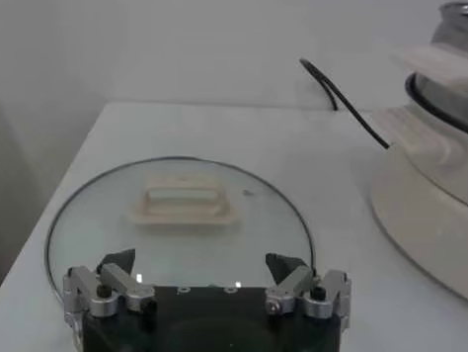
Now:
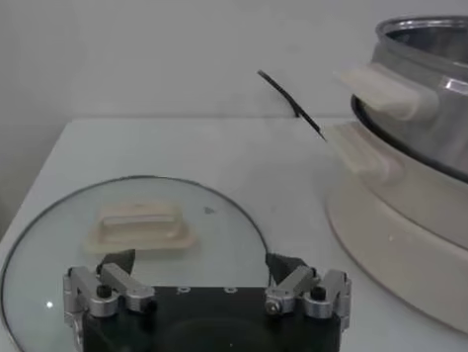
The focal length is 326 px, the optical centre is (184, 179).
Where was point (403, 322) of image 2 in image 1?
[454, 314]
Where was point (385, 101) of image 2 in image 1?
[454, 76]
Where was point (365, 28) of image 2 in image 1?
[414, 20]
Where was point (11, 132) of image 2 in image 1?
[52, 113]
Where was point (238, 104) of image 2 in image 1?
[277, 94]
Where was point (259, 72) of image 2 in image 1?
[300, 60]
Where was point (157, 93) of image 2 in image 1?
[196, 80]
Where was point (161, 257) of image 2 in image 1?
[202, 233]
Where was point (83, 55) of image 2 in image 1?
[127, 39]
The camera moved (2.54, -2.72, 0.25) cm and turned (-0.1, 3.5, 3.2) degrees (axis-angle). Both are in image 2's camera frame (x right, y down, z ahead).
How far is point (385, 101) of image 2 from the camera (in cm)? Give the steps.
In image 1: (454, 76)
Lens distortion: small
With the camera's turn undone = (454, 76) rotated by (0.1, -3.5, -3.2) degrees = (416, 66)
Parallax in y = 66 - 101 = -35 px
Pixels from centre = 66 - 179 = -113 px
Depth = (focal length * move down - pixels from centre * move ahead) / parallax = (326 * (-2.72) - (-113) * 0.25) / (-35) = (-886.72 - (-28.25)) / (-35) = -858.47 / (-35) = 24.5 cm
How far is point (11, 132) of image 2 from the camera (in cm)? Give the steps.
In image 1: (52, 113)
Lens distortion: small
With the camera's turn undone = (52, 113) rotated by (0.1, -3.5, -3.2) degrees = (25, 119)
Parallax in x = 25 - 11 = 14 px
Pixels from centre = 25 - 184 = -159 px
Depth = (focal length * move right - pixels from centre * move ahead) / parallax = (326 * 2.54 - (-159) * 0.25) / 14 = (828.04 - (-39.75)) / 14 = 867.79 / 14 = 62.0 cm
